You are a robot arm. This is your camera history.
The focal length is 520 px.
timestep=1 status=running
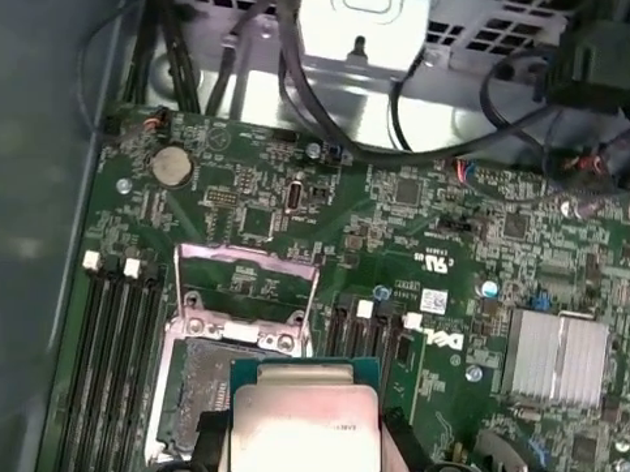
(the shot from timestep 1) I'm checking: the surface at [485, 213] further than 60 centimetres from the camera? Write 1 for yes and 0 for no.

0

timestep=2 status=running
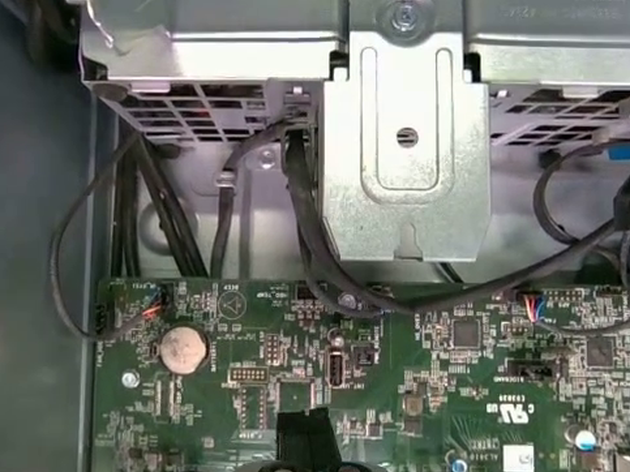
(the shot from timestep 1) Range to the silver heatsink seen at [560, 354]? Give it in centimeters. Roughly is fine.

~27 centimetres.

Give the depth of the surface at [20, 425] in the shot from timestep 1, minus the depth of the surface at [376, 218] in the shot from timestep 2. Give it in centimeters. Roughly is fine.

9 centimetres.

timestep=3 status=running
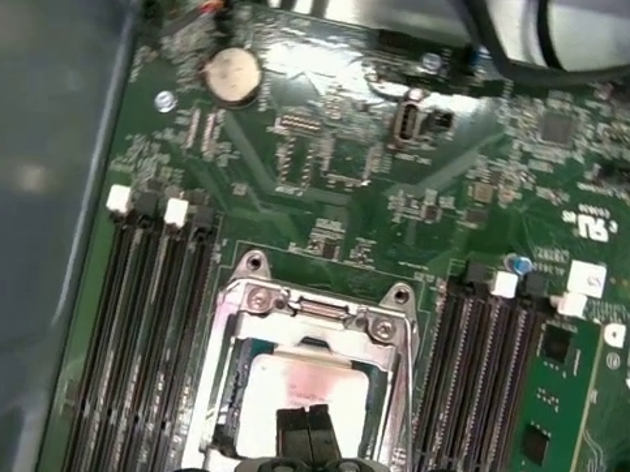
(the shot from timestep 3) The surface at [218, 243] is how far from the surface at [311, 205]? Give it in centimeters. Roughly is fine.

~4 centimetres.

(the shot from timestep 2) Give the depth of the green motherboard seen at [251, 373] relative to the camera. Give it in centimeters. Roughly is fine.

~23 centimetres.

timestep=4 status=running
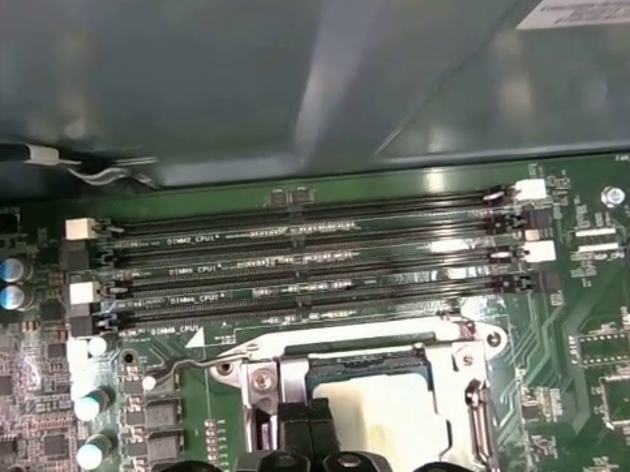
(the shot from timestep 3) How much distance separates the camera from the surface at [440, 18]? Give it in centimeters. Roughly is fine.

~21 centimetres.

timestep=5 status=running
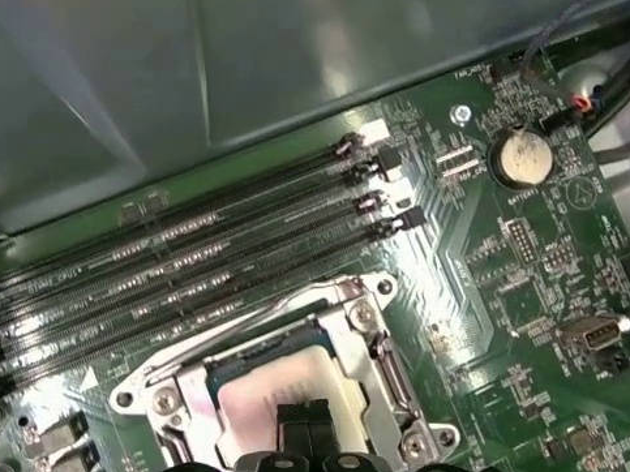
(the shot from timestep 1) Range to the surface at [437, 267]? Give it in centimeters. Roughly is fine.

~27 centimetres.

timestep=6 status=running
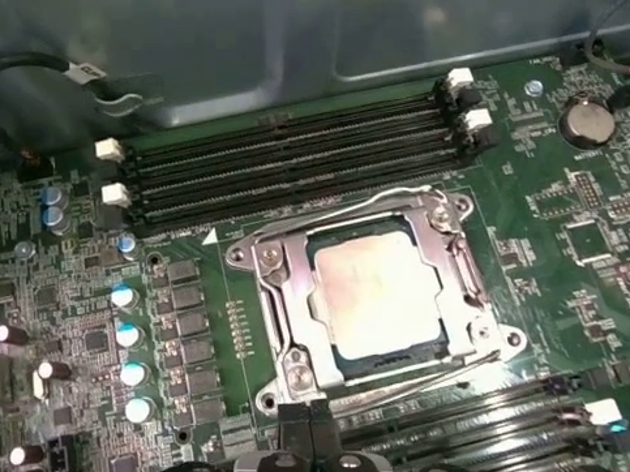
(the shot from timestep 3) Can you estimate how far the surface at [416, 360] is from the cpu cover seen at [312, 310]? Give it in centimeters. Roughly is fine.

~4 centimetres.

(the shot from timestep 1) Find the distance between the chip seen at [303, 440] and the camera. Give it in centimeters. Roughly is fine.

~15 centimetres.

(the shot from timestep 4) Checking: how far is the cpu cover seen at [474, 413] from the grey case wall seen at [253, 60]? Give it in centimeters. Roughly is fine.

~14 centimetres.

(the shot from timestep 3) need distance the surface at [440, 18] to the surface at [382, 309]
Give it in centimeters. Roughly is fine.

~12 centimetres.

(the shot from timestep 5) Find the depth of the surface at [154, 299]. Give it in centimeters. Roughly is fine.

~17 centimetres.

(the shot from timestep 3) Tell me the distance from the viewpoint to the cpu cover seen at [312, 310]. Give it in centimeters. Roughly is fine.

~19 centimetres.

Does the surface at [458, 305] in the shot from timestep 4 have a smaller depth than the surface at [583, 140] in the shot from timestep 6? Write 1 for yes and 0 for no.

1

